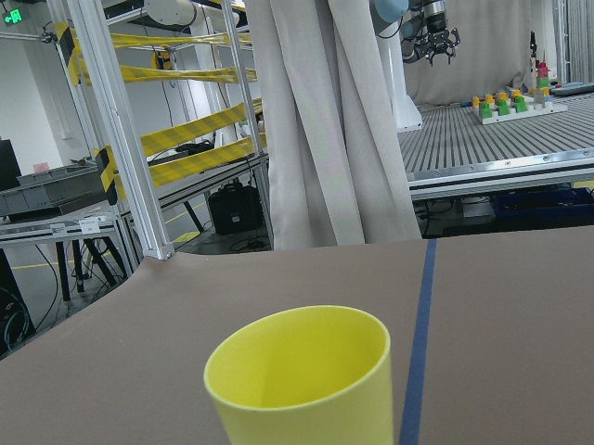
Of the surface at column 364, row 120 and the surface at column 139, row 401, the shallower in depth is the surface at column 139, row 401.
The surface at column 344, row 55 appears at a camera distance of 40.4 inches.
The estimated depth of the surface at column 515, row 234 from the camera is 19.3 inches.
